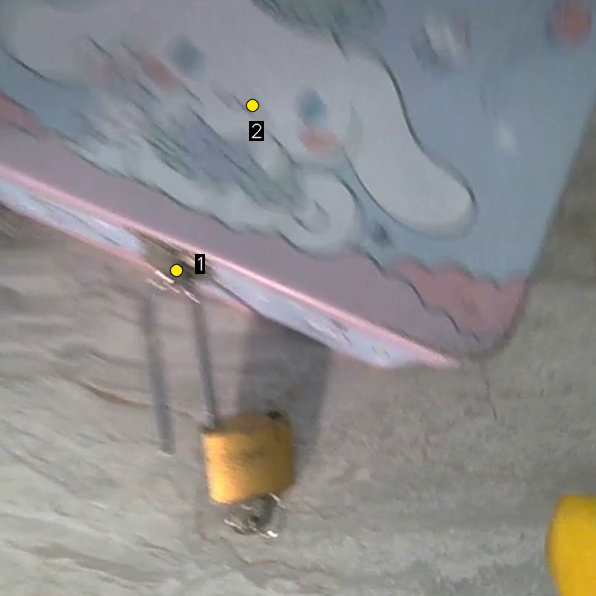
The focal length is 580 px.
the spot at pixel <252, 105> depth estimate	14.7 cm
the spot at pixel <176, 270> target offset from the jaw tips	Left by 2.3 cm, up by 0.7 cm, forward by 9.8 cm
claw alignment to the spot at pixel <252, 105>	Right by 0.0 cm, up by 5.6 cm
